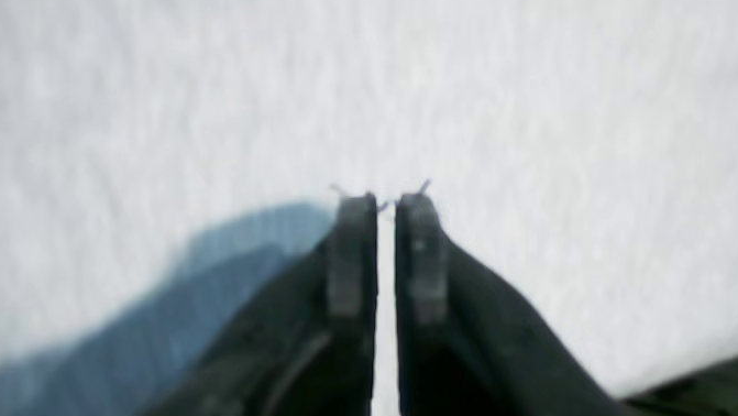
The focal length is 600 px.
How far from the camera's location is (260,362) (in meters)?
0.076

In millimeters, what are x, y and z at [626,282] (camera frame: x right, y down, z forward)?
(95, 28, 216)

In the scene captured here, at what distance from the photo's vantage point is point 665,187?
230 millimetres

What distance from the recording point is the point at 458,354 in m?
0.079

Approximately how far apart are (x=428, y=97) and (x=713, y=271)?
0.174 meters

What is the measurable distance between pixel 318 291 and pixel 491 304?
0.087ft

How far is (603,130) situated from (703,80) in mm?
72

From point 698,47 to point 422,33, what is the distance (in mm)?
144

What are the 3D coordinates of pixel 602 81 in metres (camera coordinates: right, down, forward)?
(0.079, -0.042, 0.205)

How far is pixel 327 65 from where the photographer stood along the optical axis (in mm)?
144

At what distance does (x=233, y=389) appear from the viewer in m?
0.072

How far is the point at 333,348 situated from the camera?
0.084 m

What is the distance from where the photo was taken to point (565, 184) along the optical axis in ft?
0.639

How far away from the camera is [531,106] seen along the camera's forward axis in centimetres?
18.4

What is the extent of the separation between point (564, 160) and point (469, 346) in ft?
0.424

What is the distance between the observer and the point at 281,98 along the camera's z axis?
0.450 feet

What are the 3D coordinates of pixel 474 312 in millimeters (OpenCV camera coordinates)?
(15, 15, 83)
